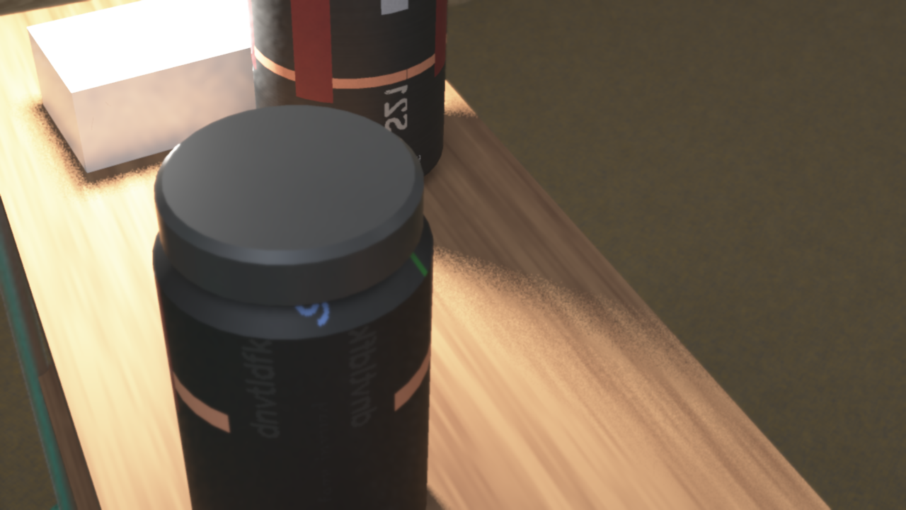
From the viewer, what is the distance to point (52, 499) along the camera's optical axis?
1.824 metres

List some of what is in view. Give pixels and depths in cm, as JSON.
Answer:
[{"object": "block", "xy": [143, 75], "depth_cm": 44.5}]

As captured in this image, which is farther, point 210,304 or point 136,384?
point 136,384

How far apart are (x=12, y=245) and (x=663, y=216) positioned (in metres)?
1.928

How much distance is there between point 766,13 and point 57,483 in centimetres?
272.7

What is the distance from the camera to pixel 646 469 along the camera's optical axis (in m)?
0.351

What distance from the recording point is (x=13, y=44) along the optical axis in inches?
20.79

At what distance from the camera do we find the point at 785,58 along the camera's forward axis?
2.942 m

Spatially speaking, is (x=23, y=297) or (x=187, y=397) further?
(x=23, y=297)

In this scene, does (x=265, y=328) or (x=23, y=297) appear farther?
(x=23, y=297)

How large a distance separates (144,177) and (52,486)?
4.999ft

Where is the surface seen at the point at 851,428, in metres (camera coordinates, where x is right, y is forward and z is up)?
(0.658, 1.991, -0.287)

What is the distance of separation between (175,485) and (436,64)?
0.571ft

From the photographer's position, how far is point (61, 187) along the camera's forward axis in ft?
1.470

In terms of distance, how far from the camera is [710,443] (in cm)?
35.9

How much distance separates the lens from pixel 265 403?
0.263 meters

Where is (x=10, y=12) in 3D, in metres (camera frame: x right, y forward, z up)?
(-0.899, 2.450, 0.492)

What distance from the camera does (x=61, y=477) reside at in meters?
0.721
